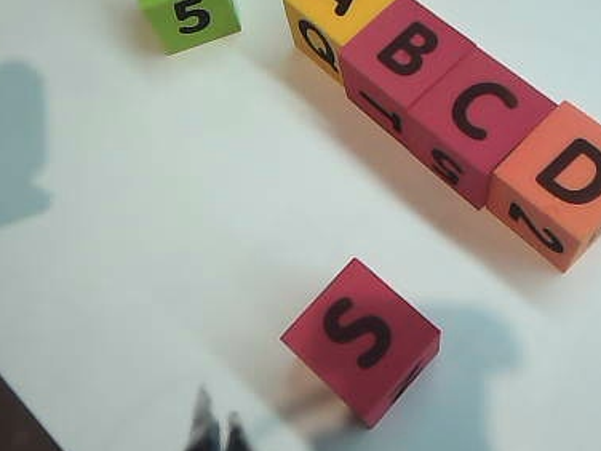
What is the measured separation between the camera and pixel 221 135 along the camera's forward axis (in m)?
0.426

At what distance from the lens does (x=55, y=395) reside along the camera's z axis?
392mm

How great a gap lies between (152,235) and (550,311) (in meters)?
0.215

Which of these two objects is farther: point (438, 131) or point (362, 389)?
point (438, 131)

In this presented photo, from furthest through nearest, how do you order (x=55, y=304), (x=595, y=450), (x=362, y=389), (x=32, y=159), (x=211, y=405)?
(x=32, y=159) → (x=55, y=304) → (x=211, y=405) → (x=595, y=450) → (x=362, y=389)

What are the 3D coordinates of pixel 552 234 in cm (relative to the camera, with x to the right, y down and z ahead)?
(11.7, 0.4, 34.2)

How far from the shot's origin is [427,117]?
13.92 inches

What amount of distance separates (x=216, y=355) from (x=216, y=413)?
28mm

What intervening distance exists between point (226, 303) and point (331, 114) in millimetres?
124

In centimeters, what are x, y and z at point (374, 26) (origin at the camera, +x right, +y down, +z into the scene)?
(3.9, -10.4, 37.5)

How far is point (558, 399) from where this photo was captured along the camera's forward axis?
35.2 cm

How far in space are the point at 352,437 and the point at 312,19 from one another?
0.214 m

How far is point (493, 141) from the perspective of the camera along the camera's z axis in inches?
13.54

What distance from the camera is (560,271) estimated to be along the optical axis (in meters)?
0.370

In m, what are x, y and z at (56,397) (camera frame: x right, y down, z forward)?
(-0.128, 0.090, 0.391)

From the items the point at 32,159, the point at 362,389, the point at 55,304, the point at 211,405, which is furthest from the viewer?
the point at 32,159

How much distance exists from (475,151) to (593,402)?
128 millimetres

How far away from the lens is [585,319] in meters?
0.361

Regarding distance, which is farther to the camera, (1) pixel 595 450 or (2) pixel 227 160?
(2) pixel 227 160

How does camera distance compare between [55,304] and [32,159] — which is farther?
[32,159]

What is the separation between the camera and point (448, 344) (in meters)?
0.368

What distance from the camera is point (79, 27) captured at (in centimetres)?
46.9

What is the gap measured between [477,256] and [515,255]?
0.062 feet
